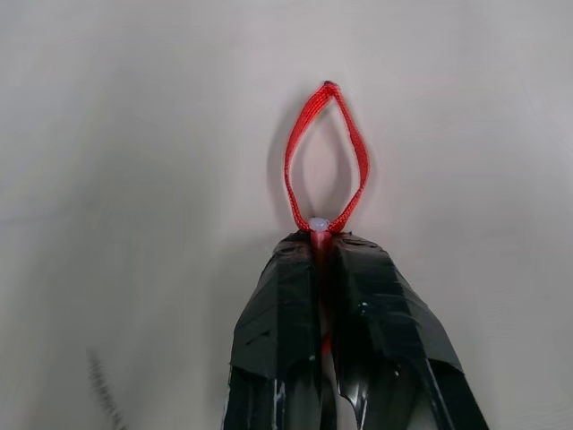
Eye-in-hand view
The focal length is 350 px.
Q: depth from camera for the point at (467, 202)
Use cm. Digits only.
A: 10.6
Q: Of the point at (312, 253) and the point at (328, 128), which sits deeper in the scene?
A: point at (328, 128)
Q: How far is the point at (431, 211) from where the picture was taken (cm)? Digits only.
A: 10.4
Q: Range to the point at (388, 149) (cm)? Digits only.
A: 11.3
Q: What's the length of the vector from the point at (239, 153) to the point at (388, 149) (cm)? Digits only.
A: 4.8
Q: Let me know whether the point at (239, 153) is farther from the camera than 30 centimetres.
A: Nope
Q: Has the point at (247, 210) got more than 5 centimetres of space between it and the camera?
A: Yep
